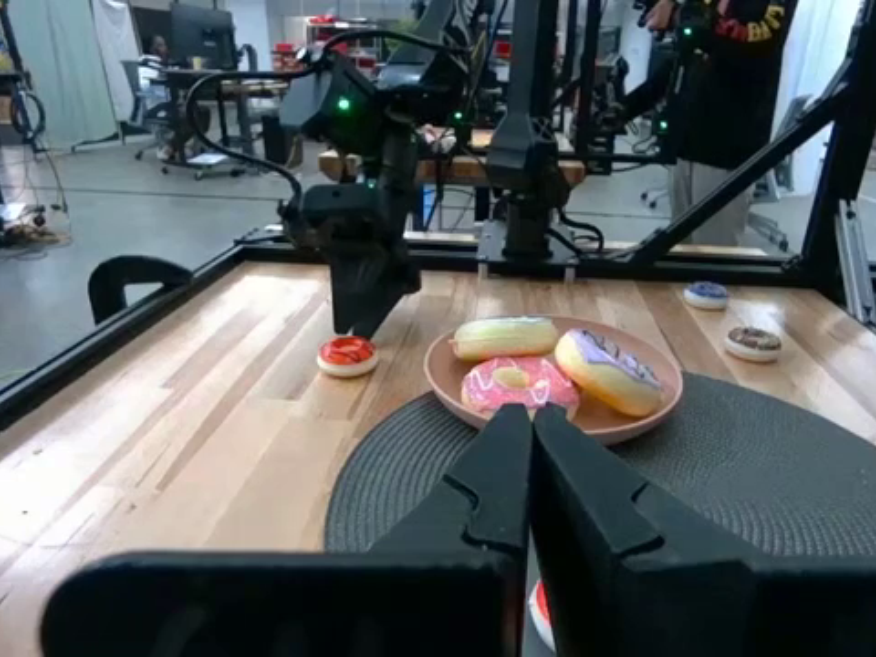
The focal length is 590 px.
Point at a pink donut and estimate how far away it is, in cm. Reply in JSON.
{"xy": [521, 380], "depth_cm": 40.7}
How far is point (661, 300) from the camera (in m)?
0.677
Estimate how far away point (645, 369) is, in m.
0.417
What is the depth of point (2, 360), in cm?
205.8
